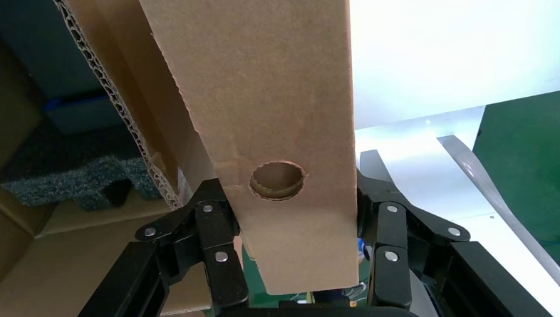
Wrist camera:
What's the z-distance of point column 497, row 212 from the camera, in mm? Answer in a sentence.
Seen from the camera, point column 497, row 212 lies at a depth of 658 mm.
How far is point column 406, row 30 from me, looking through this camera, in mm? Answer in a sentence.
The depth of point column 406, row 30 is 344 mm.
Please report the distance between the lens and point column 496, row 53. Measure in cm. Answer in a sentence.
Seen from the camera, point column 496, row 53 lies at a depth of 37.7 cm.
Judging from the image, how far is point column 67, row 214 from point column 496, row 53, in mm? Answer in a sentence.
The segment joining point column 67, row 214 and point column 496, row 53 has a length of 587 mm.
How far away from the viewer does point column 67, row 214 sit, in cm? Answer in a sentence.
Along the camera's viewing axis, point column 67, row 214 is 41.1 cm out.
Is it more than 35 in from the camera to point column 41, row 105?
No
